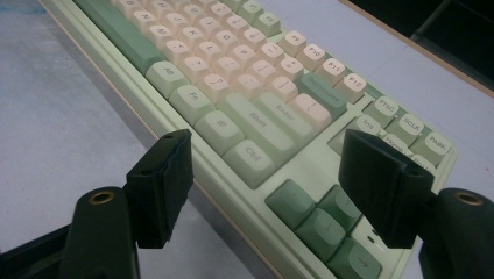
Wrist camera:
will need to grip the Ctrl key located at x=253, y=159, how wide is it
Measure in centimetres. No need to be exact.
To fit around the Ctrl key located at x=253, y=159, the fingers should spread 2cm.
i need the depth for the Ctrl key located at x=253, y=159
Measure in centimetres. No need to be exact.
In camera coordinates, the Ctrl key located at x=253, y=159 has a depth of 12cm.
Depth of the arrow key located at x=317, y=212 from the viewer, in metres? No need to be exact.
The distance between the lens and the arrow key located at x=317, y=212 is 0.12m.
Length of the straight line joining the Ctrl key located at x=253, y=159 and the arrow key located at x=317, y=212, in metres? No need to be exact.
Between the Ctrl key located at x=253, y=159 and the arrow key located at x=317, y=212, the distance is 0.04m.
